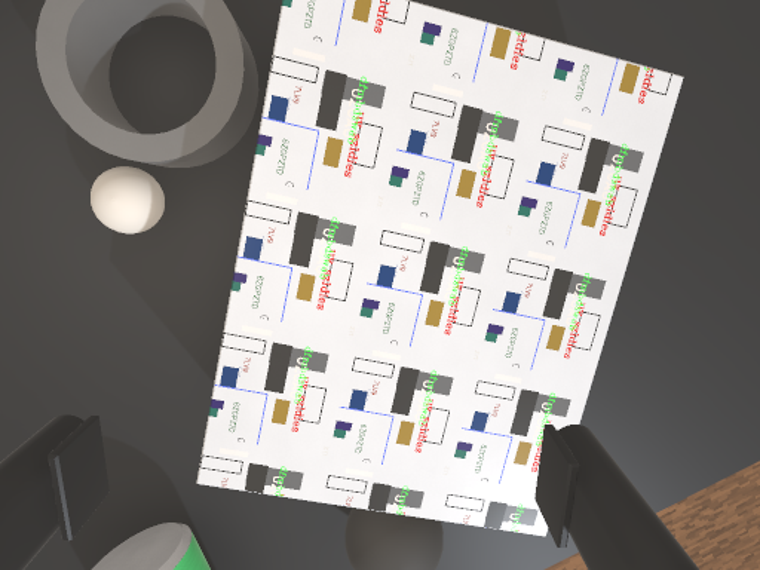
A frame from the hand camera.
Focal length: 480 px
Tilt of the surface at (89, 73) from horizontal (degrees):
90
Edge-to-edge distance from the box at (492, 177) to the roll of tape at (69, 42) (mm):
21
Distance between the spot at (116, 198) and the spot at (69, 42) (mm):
81
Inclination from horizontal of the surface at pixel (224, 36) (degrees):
0
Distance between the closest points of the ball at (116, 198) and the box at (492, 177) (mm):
62
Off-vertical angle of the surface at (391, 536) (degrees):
53
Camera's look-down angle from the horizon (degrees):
79
